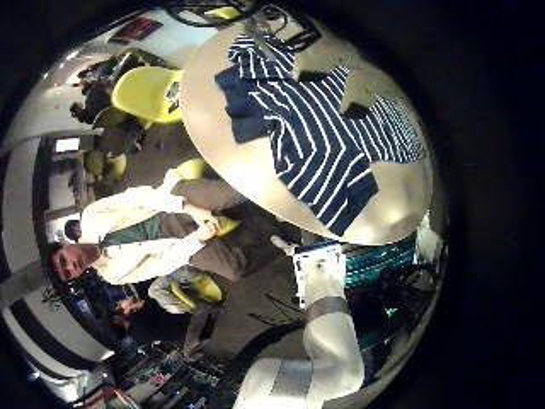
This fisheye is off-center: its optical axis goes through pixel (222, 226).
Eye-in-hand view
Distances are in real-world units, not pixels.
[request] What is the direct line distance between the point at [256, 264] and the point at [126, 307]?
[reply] 135.1cm
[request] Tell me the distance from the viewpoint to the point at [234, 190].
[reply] 55.8cm
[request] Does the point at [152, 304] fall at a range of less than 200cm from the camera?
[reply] yes
